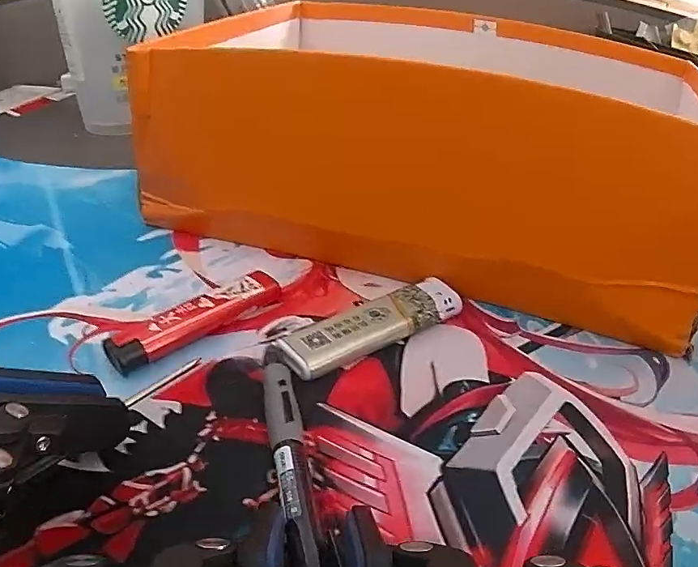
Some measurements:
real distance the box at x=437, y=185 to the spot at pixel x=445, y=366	3 in
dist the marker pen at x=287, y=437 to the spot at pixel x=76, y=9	16 in
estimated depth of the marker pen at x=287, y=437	7 in
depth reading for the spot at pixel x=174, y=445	8 in
